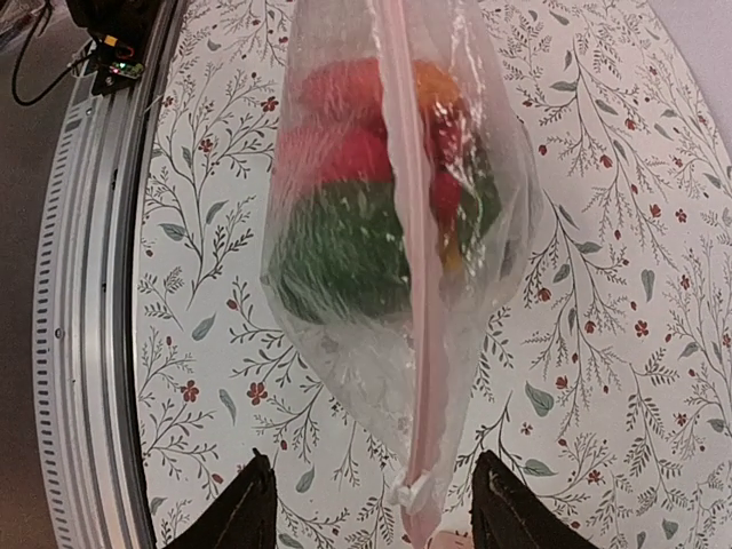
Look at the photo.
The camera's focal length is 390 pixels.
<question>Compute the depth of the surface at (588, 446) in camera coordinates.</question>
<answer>About 27.9 cm.</answer>
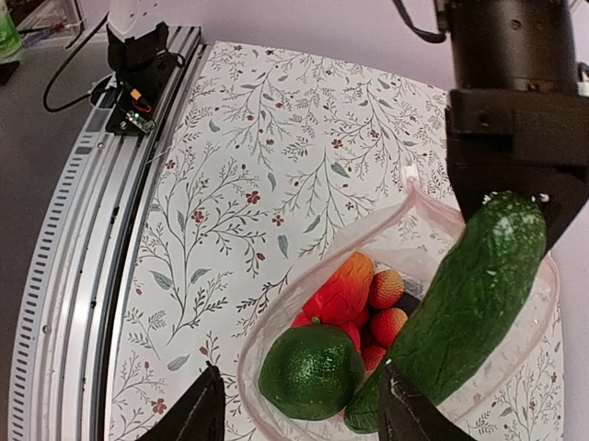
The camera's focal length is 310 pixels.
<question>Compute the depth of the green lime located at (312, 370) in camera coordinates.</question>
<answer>About 16.1 cm.</answer>
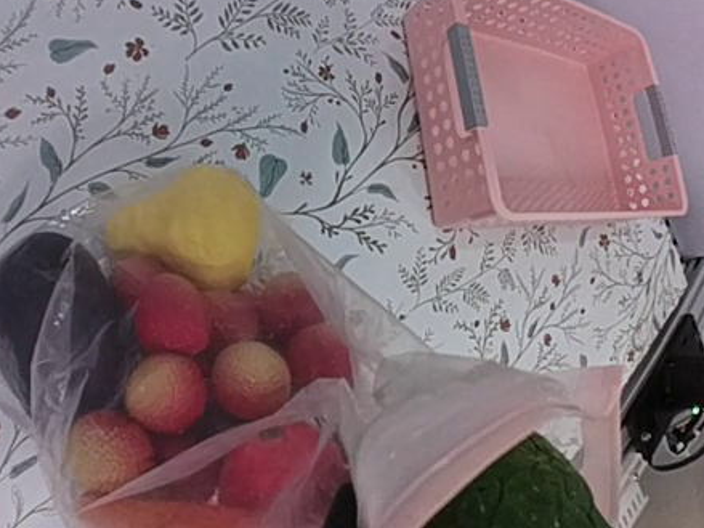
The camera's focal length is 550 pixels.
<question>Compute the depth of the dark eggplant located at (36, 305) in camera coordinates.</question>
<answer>About 24.7 cm.</answer>
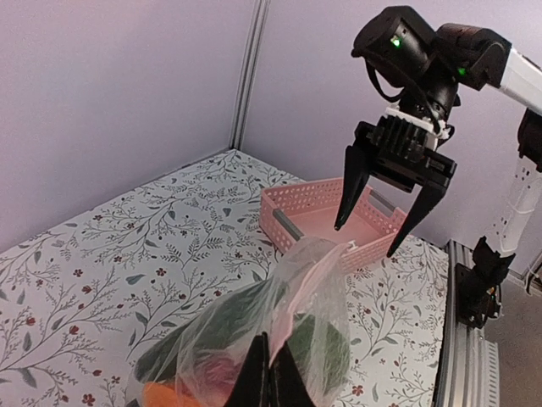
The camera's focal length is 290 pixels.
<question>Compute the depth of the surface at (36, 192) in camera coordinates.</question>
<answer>About 40.7 cm.</answer>
